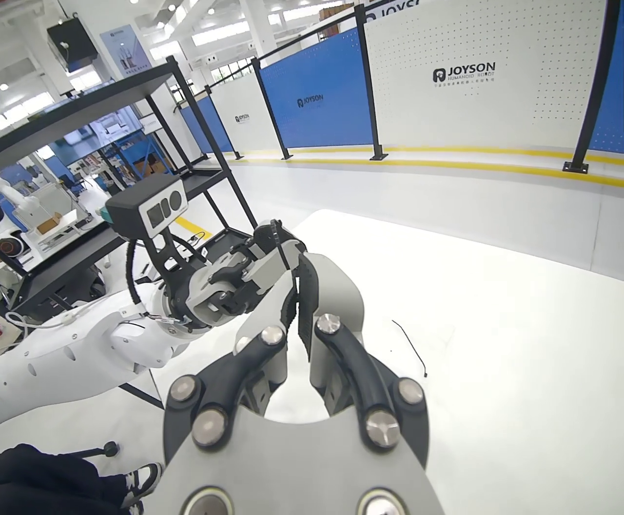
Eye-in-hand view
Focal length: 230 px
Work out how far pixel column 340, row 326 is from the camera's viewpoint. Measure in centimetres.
8.5 cm
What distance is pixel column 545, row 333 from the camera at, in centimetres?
30.0 cm
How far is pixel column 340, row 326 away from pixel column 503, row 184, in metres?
2.017 m
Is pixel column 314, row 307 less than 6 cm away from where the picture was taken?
No
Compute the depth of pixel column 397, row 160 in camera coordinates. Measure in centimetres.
228.0 cm
